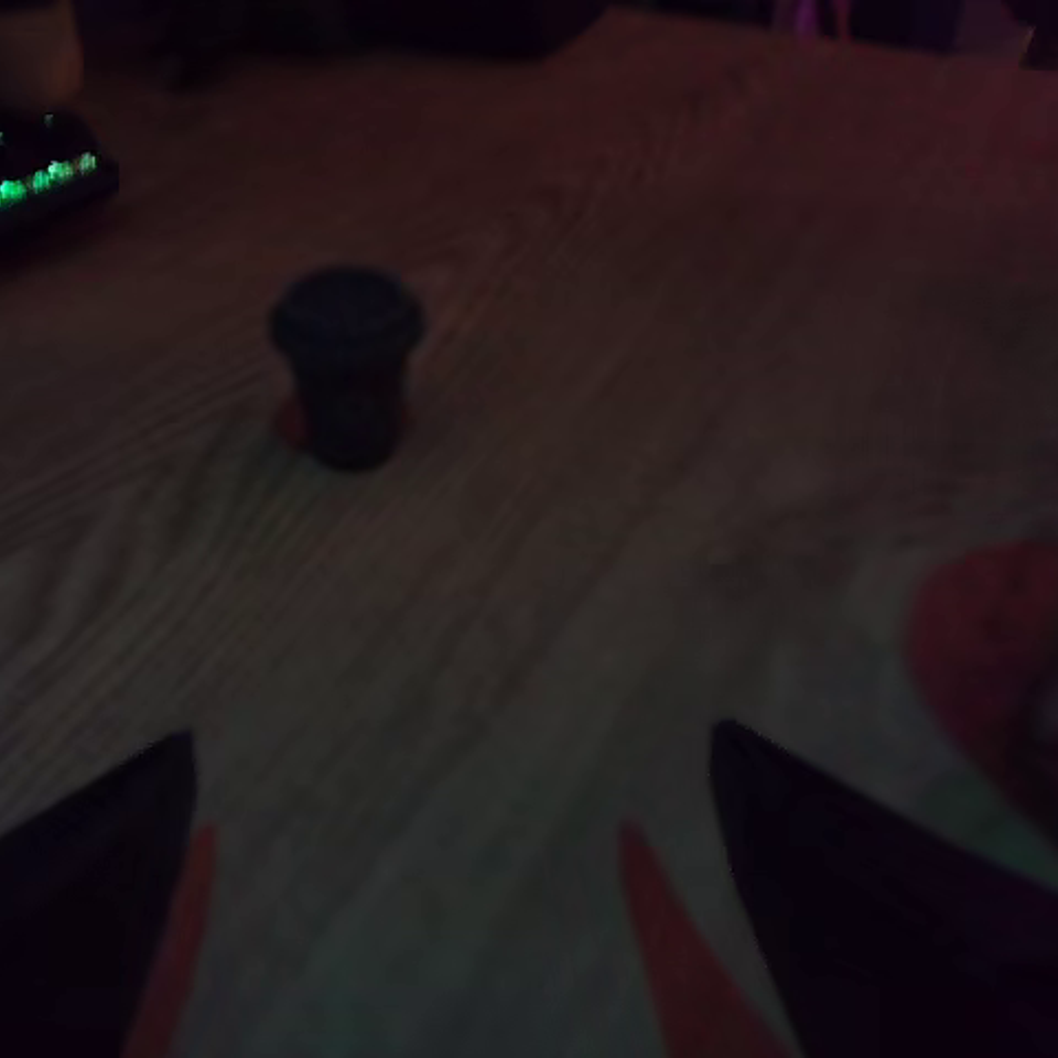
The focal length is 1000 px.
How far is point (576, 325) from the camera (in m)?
0.296
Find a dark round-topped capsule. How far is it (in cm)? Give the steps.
Position in the image: (349, 366)
Edges: (315, 459), (360, 266)
Span in the image = √((360 − 315)² + (459 − 266)²) = 198 px
True span ≈ 4.7 cm
Depth = focal length × true span / span in the image = 1000 × 4.7 / 198 = 23.7 cm
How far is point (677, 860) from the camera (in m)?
0.160
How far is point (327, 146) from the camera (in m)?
0.418
